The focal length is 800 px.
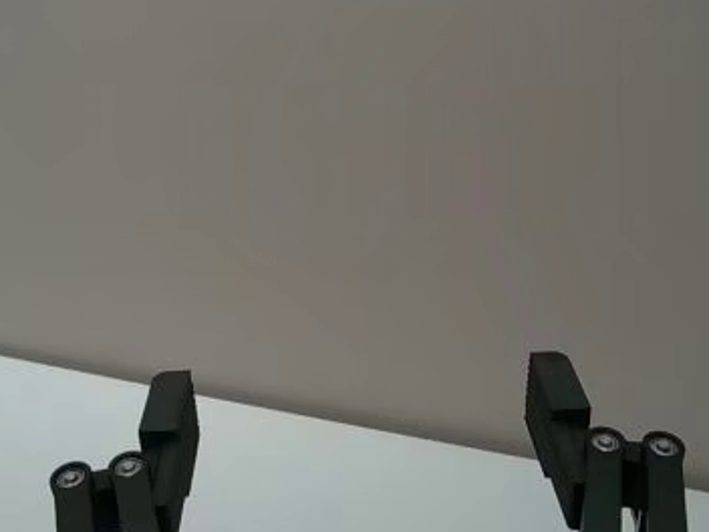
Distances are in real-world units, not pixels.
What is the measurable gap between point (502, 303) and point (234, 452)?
0.567 feet

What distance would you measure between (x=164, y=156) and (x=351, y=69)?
121mm

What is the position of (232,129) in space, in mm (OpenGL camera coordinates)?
(-64, 72, -412)

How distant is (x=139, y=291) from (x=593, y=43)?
29.6 centimetres

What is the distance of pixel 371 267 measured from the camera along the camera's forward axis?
1.423ft

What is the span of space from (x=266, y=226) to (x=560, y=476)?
306mm

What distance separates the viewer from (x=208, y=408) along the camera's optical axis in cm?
49.0

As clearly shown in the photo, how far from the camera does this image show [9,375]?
1.670ft

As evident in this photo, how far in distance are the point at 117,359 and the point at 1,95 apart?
0.181 m

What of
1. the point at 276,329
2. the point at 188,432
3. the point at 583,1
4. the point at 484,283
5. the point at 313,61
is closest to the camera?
the point at 188,432

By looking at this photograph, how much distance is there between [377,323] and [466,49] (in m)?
0.165

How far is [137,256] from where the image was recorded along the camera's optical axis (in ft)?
1.546

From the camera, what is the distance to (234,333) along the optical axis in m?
0.481

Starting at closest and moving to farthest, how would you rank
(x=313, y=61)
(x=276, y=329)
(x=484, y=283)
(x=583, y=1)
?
(x=583, y=1) → (x=313, y=61) → (x=484, y=283) → (x=276, y=329)

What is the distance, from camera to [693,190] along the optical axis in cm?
36.8

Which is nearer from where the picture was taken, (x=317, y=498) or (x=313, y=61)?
(x=313, y=61)

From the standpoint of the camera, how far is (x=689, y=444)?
1.444ft

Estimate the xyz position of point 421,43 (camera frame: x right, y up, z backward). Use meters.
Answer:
(0.031, 0.105, -0.364)

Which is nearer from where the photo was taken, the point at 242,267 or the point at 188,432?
the point at 188,432

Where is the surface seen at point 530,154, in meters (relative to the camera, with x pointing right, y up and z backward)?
(0.084, 0.054, -0.379)

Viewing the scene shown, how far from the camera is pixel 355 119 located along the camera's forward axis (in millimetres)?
392

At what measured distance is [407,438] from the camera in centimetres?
47.1

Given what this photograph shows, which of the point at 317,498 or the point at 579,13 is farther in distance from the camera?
the point at 317,498
